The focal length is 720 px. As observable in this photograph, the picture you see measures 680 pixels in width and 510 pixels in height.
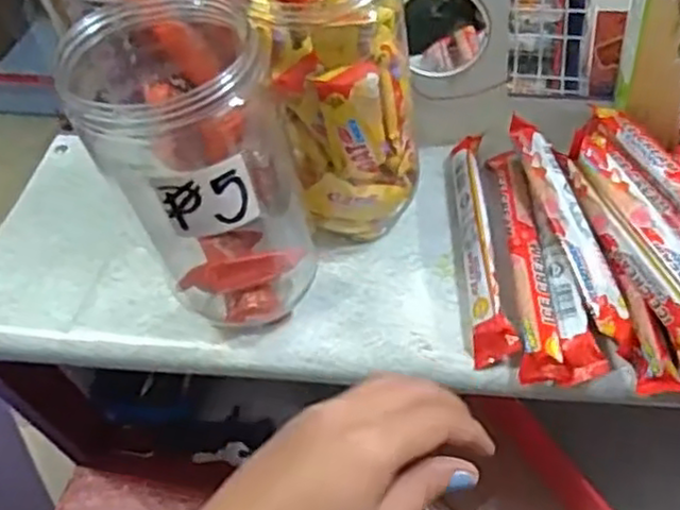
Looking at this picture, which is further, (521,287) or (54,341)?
(54,341)

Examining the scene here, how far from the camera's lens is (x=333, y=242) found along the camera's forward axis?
1.665 feet

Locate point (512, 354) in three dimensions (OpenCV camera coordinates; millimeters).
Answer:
(107, 61, 429)

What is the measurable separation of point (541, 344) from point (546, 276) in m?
0.05

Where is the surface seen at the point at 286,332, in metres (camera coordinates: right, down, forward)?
(-0.029, 0.049, 0.474)

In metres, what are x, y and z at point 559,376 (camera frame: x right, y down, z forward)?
(0.131, 0.072, 0.409)

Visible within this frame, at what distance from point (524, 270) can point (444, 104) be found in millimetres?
168

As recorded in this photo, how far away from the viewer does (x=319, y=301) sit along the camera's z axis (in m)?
0.48

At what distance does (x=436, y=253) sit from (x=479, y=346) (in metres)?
0.08

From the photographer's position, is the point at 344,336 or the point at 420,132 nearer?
the point at 344,336

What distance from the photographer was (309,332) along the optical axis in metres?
0.47

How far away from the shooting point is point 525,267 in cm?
44.8

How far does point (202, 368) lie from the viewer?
0.48m

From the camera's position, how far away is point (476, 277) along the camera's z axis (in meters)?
0.45

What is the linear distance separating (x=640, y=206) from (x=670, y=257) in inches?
1.69

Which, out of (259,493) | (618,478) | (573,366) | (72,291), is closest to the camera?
(259,493)

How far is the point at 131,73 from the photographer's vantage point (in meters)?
0.46

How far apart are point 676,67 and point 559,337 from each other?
0.20m

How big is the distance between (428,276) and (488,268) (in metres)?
0.05

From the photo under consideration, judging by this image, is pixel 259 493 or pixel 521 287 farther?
pixel 521 287

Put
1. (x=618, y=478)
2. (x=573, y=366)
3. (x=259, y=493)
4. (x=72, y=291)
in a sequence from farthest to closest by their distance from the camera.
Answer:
(x=618, y=478) → (x=72, y=291) → (x=573, y=366) → (x=259, y=493)

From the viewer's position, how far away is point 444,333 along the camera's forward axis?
0.45m

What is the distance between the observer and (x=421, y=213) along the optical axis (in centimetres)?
51.7
